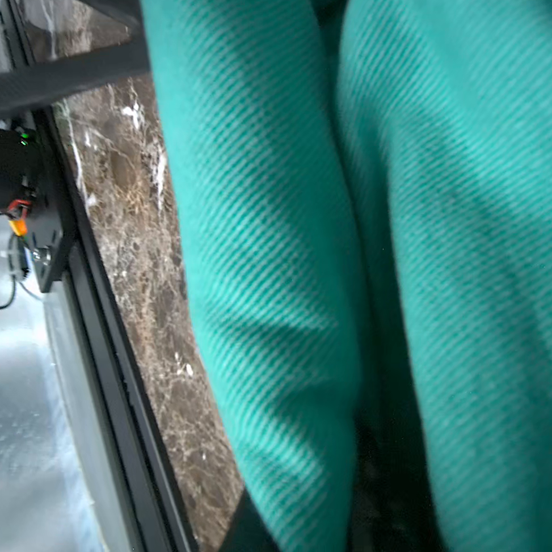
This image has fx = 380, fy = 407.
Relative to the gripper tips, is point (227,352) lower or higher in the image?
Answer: Point (227,352) is higher in the image.
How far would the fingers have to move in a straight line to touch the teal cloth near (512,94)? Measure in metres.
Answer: It's 0.083 m.
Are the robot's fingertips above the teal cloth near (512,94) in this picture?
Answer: No.
